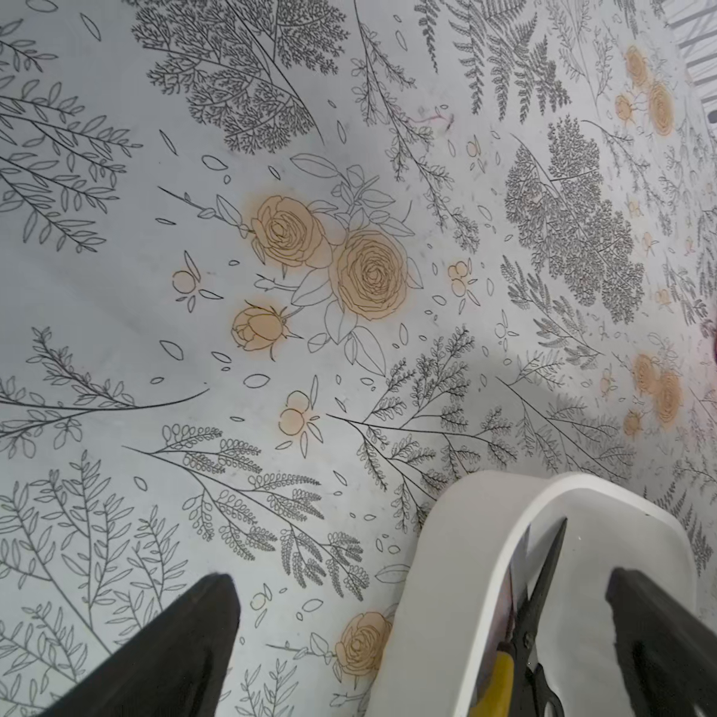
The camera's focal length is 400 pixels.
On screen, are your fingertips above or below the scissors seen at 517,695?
Above
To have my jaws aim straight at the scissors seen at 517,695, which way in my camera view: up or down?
Down
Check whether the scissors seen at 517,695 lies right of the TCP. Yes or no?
Yes
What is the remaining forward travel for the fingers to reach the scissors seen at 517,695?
1.7 inches
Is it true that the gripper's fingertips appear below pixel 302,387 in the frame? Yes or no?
Yes
